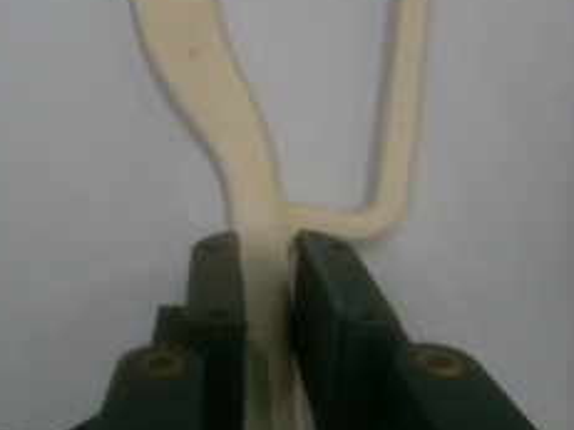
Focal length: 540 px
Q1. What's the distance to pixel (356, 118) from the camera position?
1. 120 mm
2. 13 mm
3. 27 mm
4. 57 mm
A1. 1

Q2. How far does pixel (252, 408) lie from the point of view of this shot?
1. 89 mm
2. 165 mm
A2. 1

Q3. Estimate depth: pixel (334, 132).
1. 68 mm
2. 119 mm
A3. 2

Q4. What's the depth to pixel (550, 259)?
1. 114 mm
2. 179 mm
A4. 1

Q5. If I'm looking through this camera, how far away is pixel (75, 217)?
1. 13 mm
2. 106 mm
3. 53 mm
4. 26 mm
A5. 2

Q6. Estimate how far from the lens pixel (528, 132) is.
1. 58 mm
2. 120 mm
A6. 2

